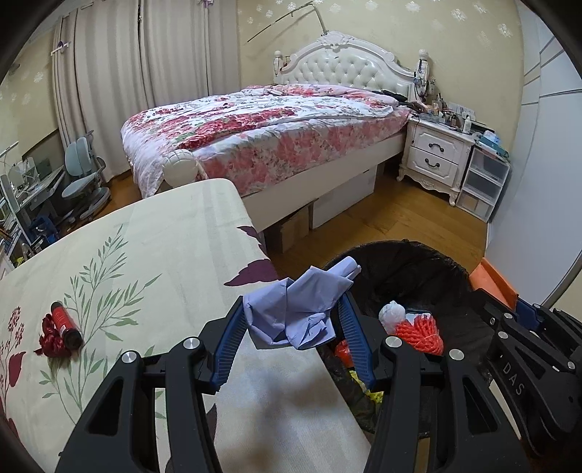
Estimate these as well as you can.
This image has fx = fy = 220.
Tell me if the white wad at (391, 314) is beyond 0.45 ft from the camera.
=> yes
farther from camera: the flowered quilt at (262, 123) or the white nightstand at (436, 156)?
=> white nightstand
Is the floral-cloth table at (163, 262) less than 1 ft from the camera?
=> yes
